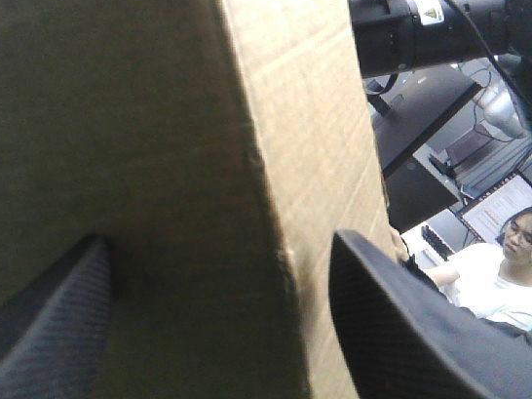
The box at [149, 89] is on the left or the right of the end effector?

left

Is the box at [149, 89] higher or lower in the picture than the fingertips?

higher

